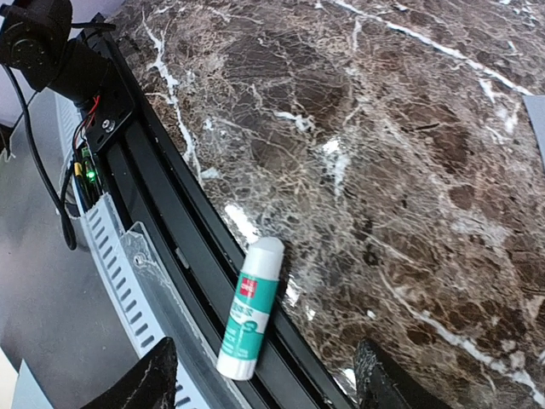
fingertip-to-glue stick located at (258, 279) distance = 2.6 in.
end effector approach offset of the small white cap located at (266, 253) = 2.9 in.
